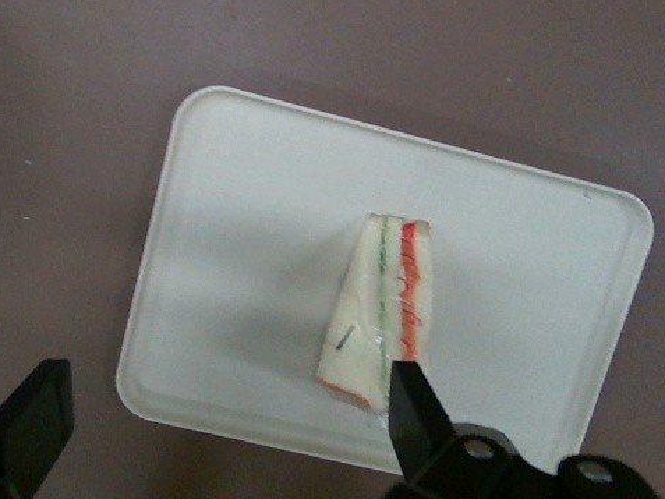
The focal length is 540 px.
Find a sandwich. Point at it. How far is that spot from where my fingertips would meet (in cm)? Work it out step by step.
Where the fingertips would meet: at (235, 367), depth ≈ 16.3 cm
Sandwich: at (379, 314), depth ≈ 36.8 cm
Ahead = object depth - fingertip depth = 36.8 - 16.3 = 20.5 cm
Right of the fingertips ≈ 8.3 cm
Down from the fingertips ≈ 2.9 cm
Total distance = sqrt(ahead^2 + right^2 + down^2) = sqrt(20.5^2 + 8.3^2 + 2.9^2) = 22.3 cm
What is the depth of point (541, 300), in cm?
42.8
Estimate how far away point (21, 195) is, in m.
0.407
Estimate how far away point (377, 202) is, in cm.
41.5
